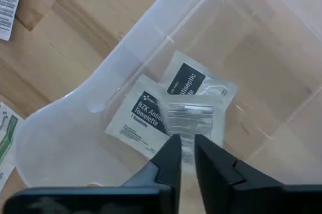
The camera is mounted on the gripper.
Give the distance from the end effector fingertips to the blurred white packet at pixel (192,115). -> ~4.7 centimeters
